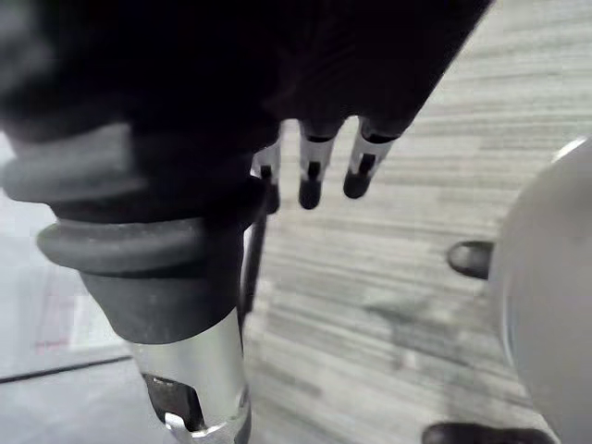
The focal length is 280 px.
Work out how far the surface at [399, 240] is from the camera's viewpoint. Answer in a sentence. It's 22.6 inches away.
depth check: the surface at [551, 96] beyond the surface at [294, 344]? no
Camera-to-surface at [124, 319] range? Answer in a sentence. It's roughly 2.7 inches from the lens.
Calculate the distance from the surface at [186, 267] to the surface at [551, 96]. Tell me briefly. roughly 26.6 inches
I'd like the distance from the camera to the surface at [84, 155]. Tell me briefly. Somewhere near 1.8 inches.
How far from the camera would you say the surface at [186, 267] is? Answer in a sentence. It's roughly 2.5 inches from the lens.
